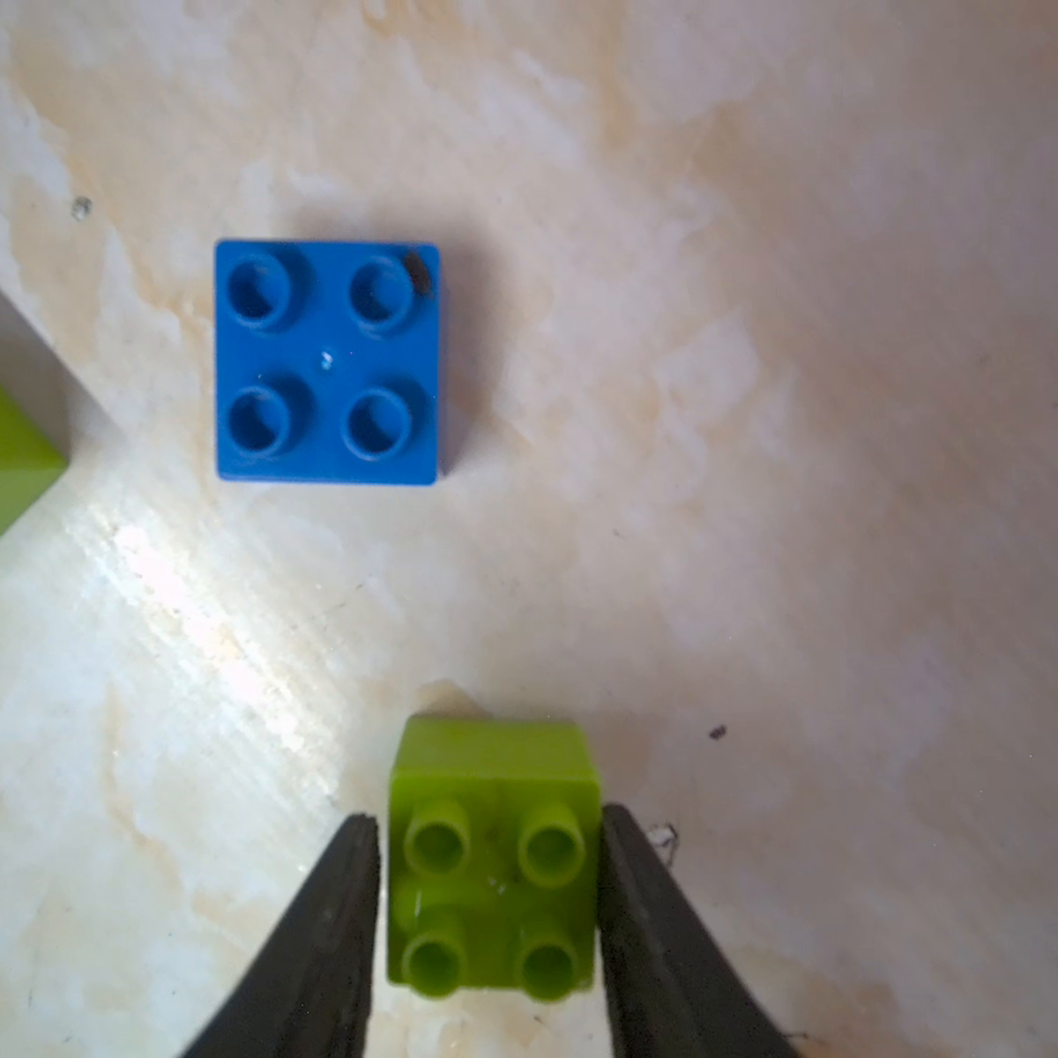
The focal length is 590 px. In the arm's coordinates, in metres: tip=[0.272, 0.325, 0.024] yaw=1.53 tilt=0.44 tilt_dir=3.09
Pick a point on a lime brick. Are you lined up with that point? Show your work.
Lime brick: pixel (495, 904)
Where the gripper would land: (489, 847)
Offset right in the picture ≈ 0.001 m
Offset up in the picture ≈ -0.002 m
Picture right, in the arm's axes = (cos(yaw), sin(yaw)) = (cos(1.53), sin(1.53)) = (0.041, 0.999)
Picture up, in the arm's axes = (-sin(yaw), cos(yaw)) = (-0.999, 0.041)
Move = offset right · picture right + offset up · picture up = 0.001 · (0.041, 0.999) + (-0.002) · (-0.999, 0.041) = (0.002, 0.001) m
Goal = tip + move = (0.272, 0.325) + (0.002, 0.001) = (0.274, 0.326) m
Distance to move = √(0.002² + 0.001²) = 0.002 m
Lined up (within 0.02 m)? 0.002 < 0.02, so yes
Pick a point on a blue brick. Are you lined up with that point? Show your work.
Blue brick: pixel (326, 358)
Where the gripper would land: (489, 847)
Offset right in the picture ≈ -0.023 m
Offset up in the picture ≈ 0.071 m
Picture right, in the arm's axes = (cos(yaw), sin(yaw)) = (cos(1.53), sin(1.53)) = (0.041, 0.999)
Picture up, in the arm's axes = (-sin(yaw), cos(yaw)) = (-0.999, 0.041)
Move = offset right · picture right + offset up · picture up = -0.023 · (0.041, 0.999) + 0.071 · (-0.999, 0.041) = (-0.072, -0.020) m
Goal = tip + move = (0.272, 0.325) + (-0.072, -0.020) = (0.200, 0.305) m
Distance to move = √((-0.072)² + (-0.020)²) = 0.075 m
Lined up (within 0.02 m)? 0.075 ≥ 0.02, so no
